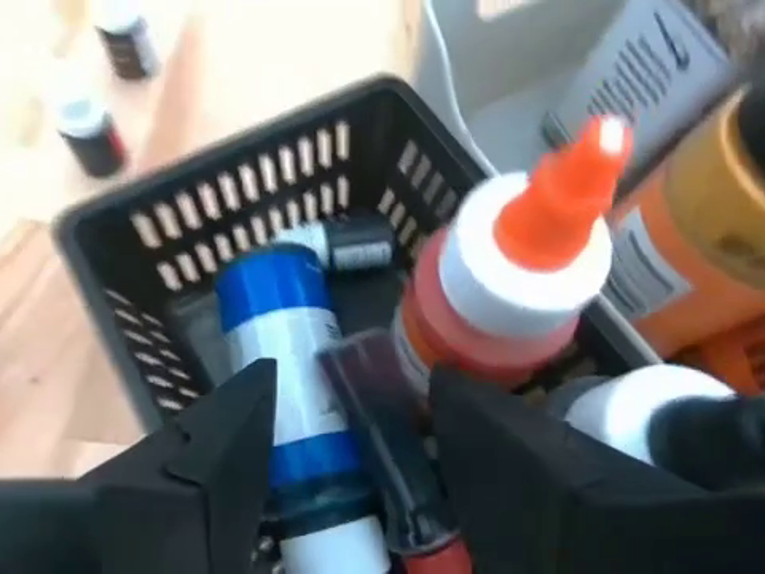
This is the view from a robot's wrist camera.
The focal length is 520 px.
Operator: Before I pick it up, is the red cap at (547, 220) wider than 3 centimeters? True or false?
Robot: false
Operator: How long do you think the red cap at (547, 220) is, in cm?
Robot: 2.5 centimeters
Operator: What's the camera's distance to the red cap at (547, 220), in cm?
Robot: 7.8 centimeters
